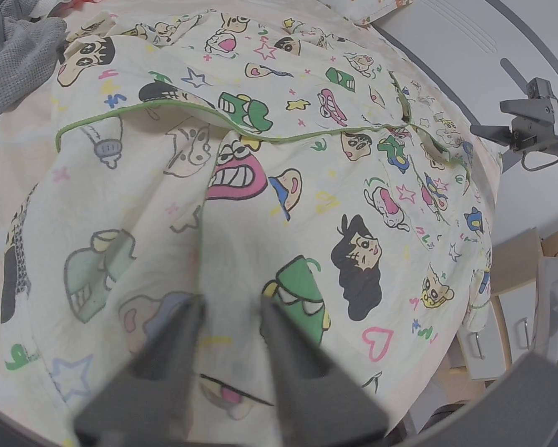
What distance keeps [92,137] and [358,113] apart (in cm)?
25.7

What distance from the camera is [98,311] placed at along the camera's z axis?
7.5cm

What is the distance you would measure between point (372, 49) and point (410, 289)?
600 mm

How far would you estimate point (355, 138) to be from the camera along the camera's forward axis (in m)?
0.21

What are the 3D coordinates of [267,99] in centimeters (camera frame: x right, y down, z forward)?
(-0.6, -10.4, 16.5)

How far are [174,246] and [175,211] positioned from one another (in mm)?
19

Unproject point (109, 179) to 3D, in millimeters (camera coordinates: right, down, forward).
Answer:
(-81, -19, 82)

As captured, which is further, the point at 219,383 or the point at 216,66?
the point at 216,66

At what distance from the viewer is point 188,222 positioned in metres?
0.11

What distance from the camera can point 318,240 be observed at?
0.448ft

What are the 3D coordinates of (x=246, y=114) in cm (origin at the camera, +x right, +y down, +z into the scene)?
(-2.3, -8.3, 15.1)

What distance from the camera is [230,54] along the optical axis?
0.591ft

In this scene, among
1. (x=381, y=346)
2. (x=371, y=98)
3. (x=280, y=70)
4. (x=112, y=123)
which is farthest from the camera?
(x=371, y=98)

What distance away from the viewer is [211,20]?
0.622 feet

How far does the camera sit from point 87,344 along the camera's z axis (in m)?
0.07

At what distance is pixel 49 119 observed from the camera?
8.4 centimetres

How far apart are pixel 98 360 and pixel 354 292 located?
139 millimetres

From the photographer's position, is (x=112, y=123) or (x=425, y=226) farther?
(x=425, y=226)

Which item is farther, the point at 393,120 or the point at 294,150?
the point at 393,120

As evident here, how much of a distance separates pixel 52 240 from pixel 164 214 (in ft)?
0.18

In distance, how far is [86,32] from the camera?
0.252ft

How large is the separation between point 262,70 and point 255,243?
0.578ft

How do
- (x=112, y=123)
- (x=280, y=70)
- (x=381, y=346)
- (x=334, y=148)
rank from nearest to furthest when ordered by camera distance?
1. (x=112, y=123)
2. (x=381, y=346)
3. (x=334, y=148)
4. (x=280, y=70)
